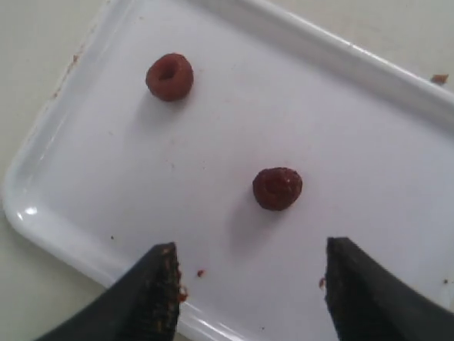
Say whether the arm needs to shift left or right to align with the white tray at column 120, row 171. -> Left.
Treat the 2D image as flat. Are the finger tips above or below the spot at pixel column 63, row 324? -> Above.
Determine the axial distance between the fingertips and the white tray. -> Around 12.2 centimetres.
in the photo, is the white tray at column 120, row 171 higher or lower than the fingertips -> Higher.
